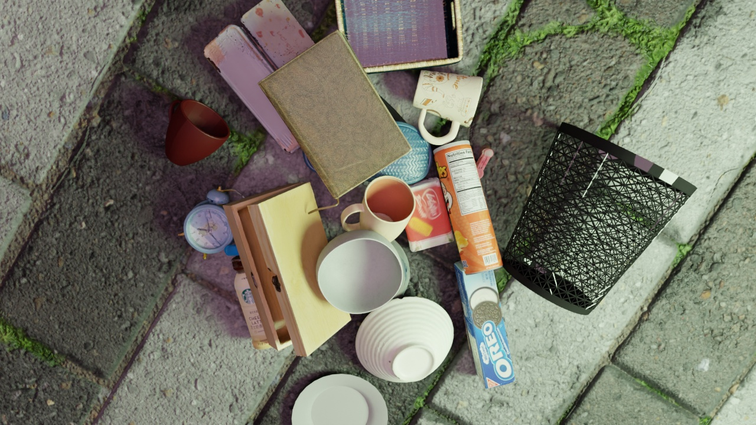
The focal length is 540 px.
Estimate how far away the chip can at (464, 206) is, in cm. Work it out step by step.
Opposite edges: (450, 142), (484, 271)
True size across the line of sight ≈ 21.8 cm
Size in the image = √((484 - 450)² + (271 - 142)²) = 133 px
Depth = focal length × true size / size in the image = 540 × 21.8 / 133 = 88.5 cm
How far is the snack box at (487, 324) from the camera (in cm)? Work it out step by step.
Opposite edges: (460, 261), (485, 387)
True size across the line of sight ≈ 22.6 cm
Size in the image = √((485 - 460)² + (387 - 261)²) = 128 px
Depth = focal length × true size / size in the image = 540 × 22.6 / 128 = 95.3 cm
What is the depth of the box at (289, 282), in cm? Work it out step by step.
Opposite edges: (264, 192), (312, 352)
True size across the line of sight ≈ 26.8 cm
Size in the image = √((312 - 264)² + (352 - 192)²) = 167 px
Depth = focal length × true size / size in the image = 540 × 26.8 / 167 = 86.7 cm
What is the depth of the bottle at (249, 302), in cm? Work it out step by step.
Opposite edges: (231, 259), (263, 349)
True size across the line of sight ≈ 16.2 cm
Size in the image = √((263 - 231)² + (349 - 259)²) = 96 px
Depth = focal length × true size / size in the image = 540 × 16.2 / 96 = 91.1 cm
